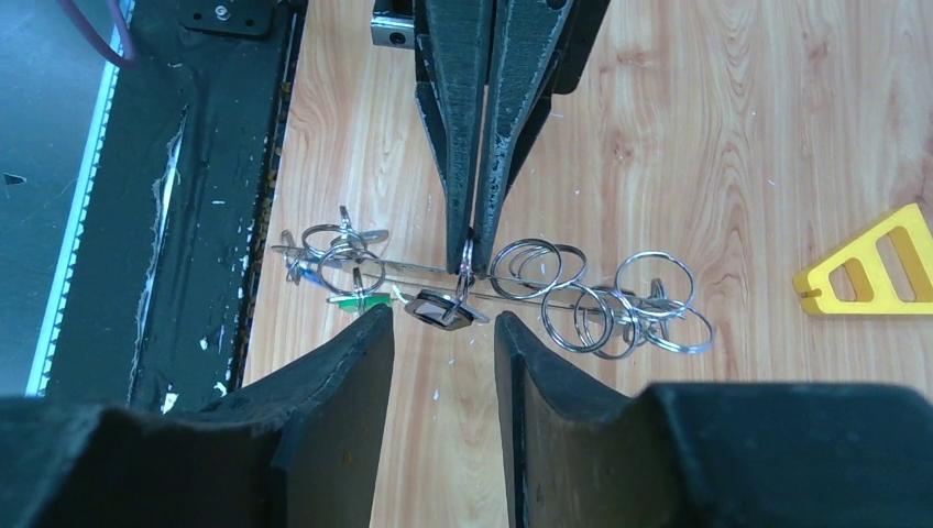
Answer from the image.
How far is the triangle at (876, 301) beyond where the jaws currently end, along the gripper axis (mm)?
135 mm
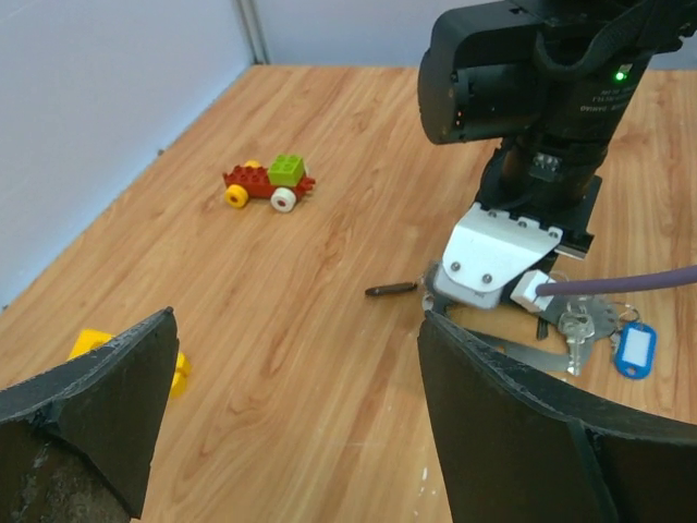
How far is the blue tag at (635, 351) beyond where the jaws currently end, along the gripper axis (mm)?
88 mm
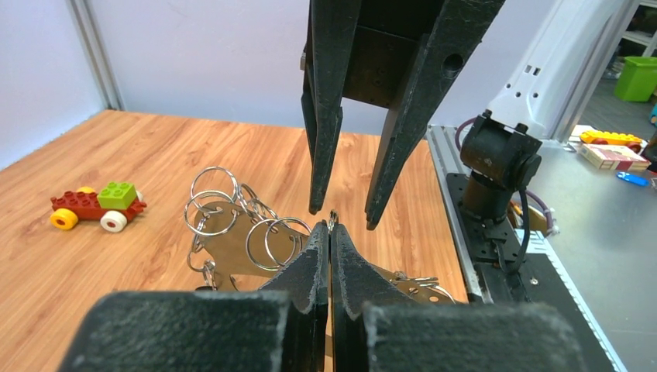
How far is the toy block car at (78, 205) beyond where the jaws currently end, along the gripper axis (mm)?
174 mm
